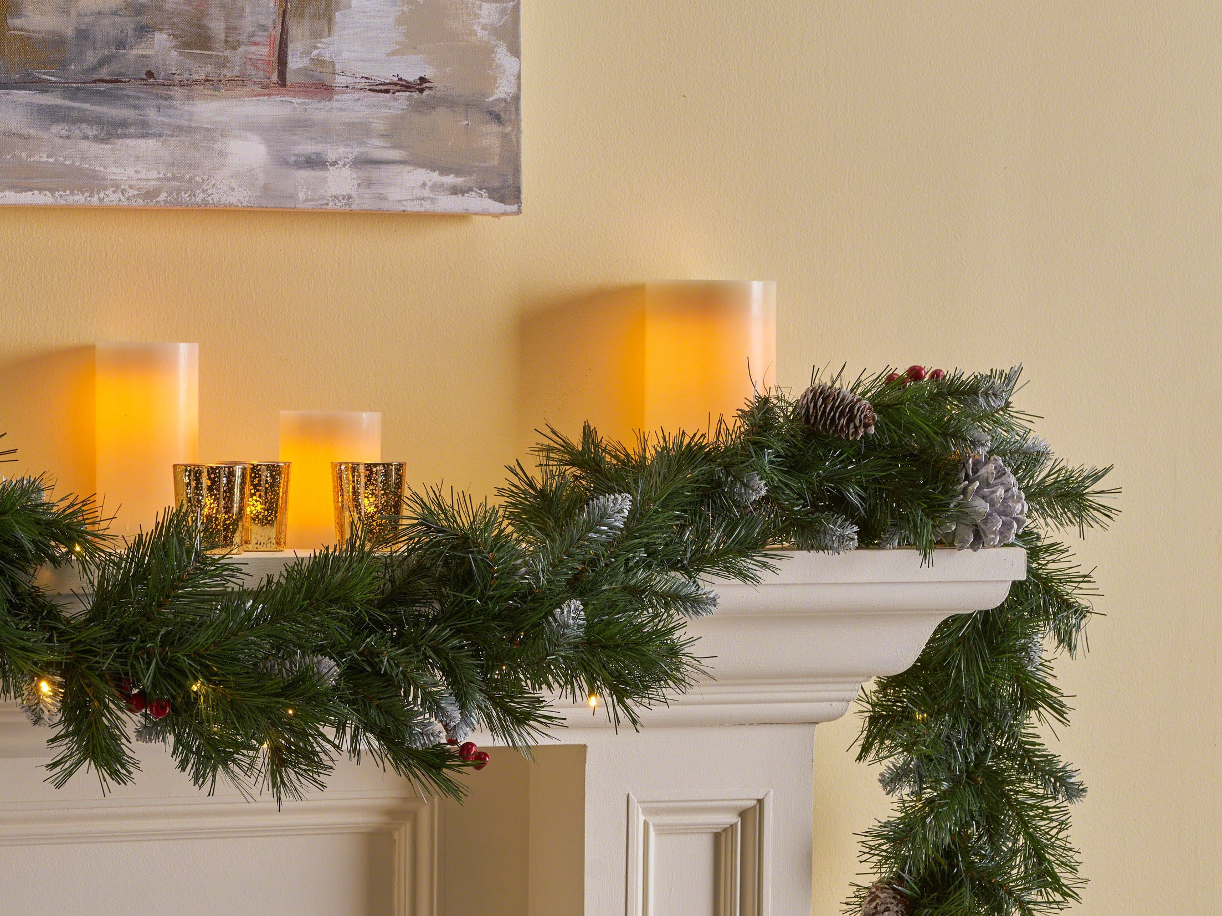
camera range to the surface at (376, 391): 1.6 meters
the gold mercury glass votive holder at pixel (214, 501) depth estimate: 1.5 meters
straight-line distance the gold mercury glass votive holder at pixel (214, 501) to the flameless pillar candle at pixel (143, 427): 0.1 meters
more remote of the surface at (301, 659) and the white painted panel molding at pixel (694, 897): the white painted panel molding at pixel (694, 897)
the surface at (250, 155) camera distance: 1.6 meters
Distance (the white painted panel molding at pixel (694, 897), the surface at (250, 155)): 0.6 meters
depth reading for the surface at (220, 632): 1.3 meters
